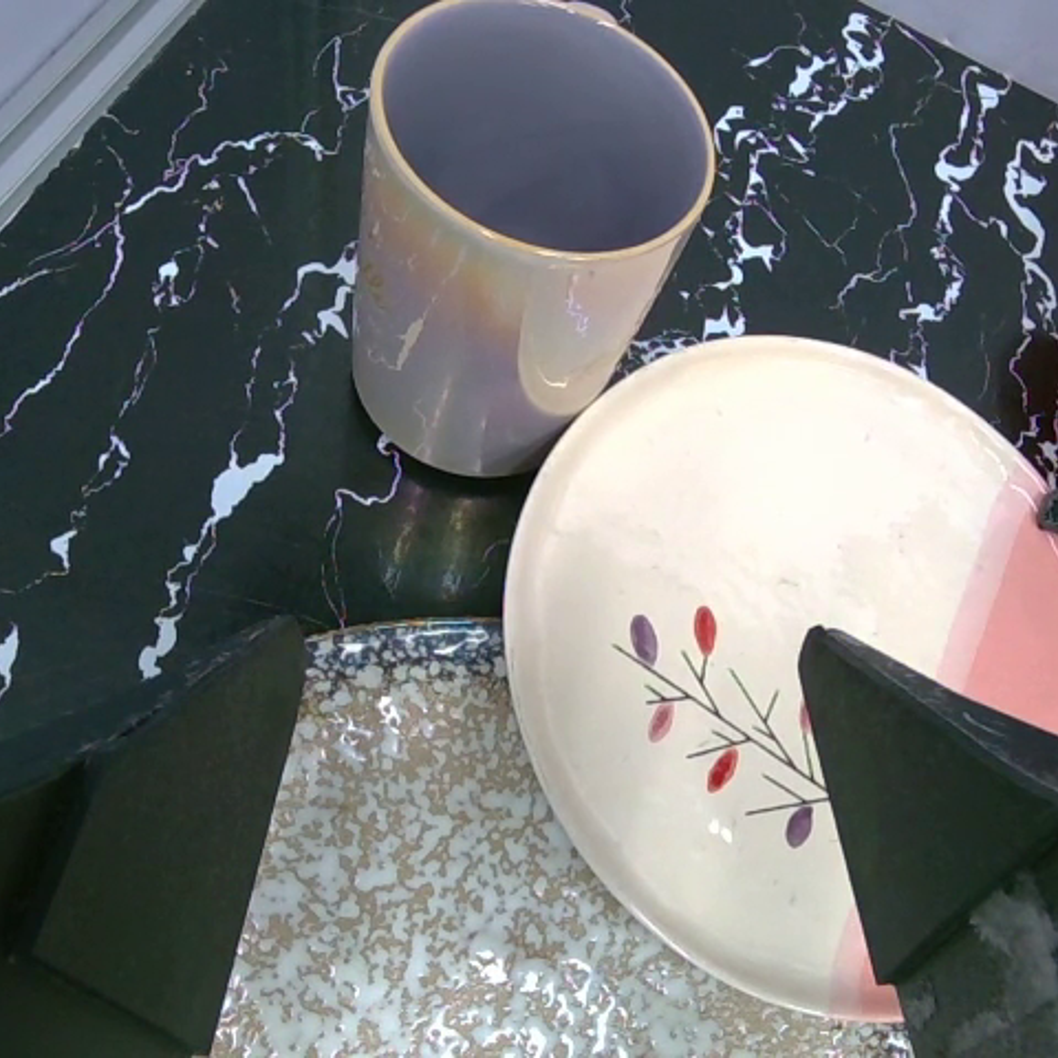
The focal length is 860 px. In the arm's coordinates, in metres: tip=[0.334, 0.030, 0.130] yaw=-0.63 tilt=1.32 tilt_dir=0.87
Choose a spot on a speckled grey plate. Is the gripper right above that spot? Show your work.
Speckled grey plate: at (428, 915)
Going straight down, the gripper lands at: (462, 763)
Error right in the image ≈ -0.007 m
Error up in the image ≈ -0.040 m
Image right, in the arm's axes = (cos(yaw), sin(yaw)) = (cos(-0.63), sin(-0.63)) = (0.808, -0.589)
Image up, in the arm's axes = (-sin(yaw), cos(yaw)) = (0.589, 0.808)
Move = error right * image right + error up * image up = -0.007 * (0.808, -0.589) + (-0.040) * (0.589, 0.808) = (-0.029, -0.028) m
Goal = tip + move = (0.334, 0.030) + (-0.029, -0.028) = (0.305, 0.002) m
Length of the move = sqrt((-0.029)^2 + (-0.028)^2) = 0.040 m
Lined up (within 0.02 m)? 0.040 >= 0.02, so no
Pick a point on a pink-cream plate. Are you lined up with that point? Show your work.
Pink-cream plate: at (763, 490)
Going straight down, the gripper lands at: (462, 763)
Error right in the image ≈ 0.093 m
Error up in the image ≈ 0.093 m
Image right, in the arm's axes = (cos(yaw), sin(yaw)) = (cos(-0.63), sin(-0.63)) = (0.808, -0.589)
Image up, in the arm's axes = (-sin(yaw), cos(yaw)) = (0.589, 0.808)
Move = error right * image right + error up * image up = 0.093 * (0.808, -0.589) + 0.093 * (0.589, 0.808) = (0.130, 0.020) m
Goal = tip + move = (0.334, 0.030) + (0.130, 0.020) = (0.464, 0.050) m
Length of the move = sqrt(0.130^2 + 0.020^2) = 0.132 m
Lined up (within 0.02 m)? 0.132 >= 0.02, so no
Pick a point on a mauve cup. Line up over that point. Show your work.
Mauve cup: at (543, 159)
Going straight down, the gripper lands at: (462, 763)
Error right in the image ≈ 0.003 m
Error up in the image ≈ 0.159 m
Image right, in the arm's axes = (cos(yaw), sin(yaw)) = (cos(-0.63), sin(-0.63)) = (0.808, -0.589)
Image up, in the arm's axes = (-sin(yaw), cos(yaw)) = (0.589, 0.808)
Move = error right * image right + error up * image up = 0.003 * (0.808, -0.589) + 0.159 * (0.589, 0.808) = (0.096, 0.127) m
Goal = tip + move = (0.334, 0.030) + (0.096, 0.127) = (0.430, 0.157) m
Length of the move = sqrt(0.096^2 + 0.127^2) = 0.159 m
Lined up before moving (within 0.02 m)? 0.159 >= 0.02, so no
